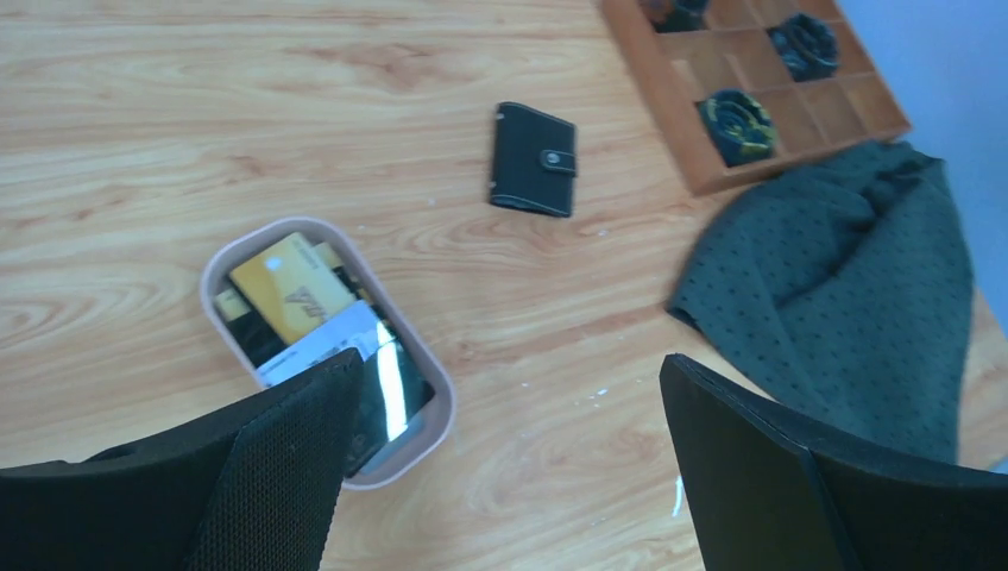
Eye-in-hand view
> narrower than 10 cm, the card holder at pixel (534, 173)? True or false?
True.
